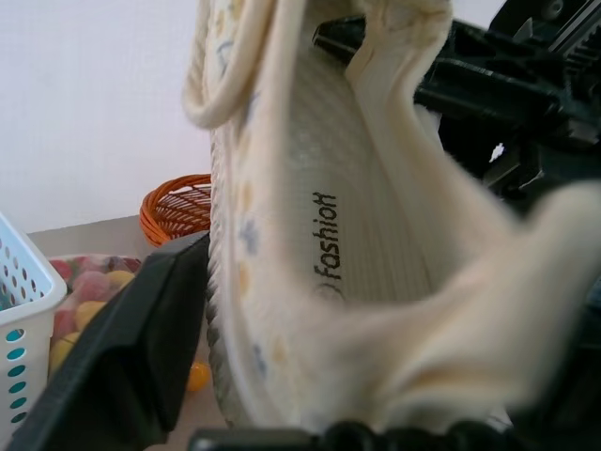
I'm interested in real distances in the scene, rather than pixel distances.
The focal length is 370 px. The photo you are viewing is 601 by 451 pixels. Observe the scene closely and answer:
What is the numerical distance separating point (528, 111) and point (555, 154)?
0.01 m

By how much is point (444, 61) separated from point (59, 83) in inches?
22.15

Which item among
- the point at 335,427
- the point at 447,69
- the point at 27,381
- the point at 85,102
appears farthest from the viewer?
the point at 85,102

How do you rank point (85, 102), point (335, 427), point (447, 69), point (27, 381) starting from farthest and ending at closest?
point (85, 102), point (27, 381), point (447, 69), point (335, 427)

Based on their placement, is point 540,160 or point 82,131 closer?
point 540,160

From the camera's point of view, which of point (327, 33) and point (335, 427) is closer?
point (335, 427)

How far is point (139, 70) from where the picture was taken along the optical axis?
52.2cm

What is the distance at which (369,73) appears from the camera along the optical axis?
0.09 metres

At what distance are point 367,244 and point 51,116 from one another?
1.871ft

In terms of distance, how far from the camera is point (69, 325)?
0.28 meters

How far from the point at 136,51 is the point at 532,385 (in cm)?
58.6

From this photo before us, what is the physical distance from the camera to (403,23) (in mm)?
81

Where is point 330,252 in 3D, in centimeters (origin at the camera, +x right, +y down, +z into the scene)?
(0.7, 0.6, 8.8)

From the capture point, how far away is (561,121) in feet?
0.30

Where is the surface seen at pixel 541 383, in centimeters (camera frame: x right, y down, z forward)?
(4.2, 2.7, 6.4)

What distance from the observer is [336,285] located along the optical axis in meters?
0.09

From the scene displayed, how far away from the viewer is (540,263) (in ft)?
0.22

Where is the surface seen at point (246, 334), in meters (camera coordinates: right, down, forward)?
(-0.010, 0.020, 0.070)

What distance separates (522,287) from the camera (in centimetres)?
6.5

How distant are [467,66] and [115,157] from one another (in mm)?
576

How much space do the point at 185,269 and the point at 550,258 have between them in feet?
0.23

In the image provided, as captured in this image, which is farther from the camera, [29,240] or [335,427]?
[29,240]

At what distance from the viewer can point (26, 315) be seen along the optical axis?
0.20m
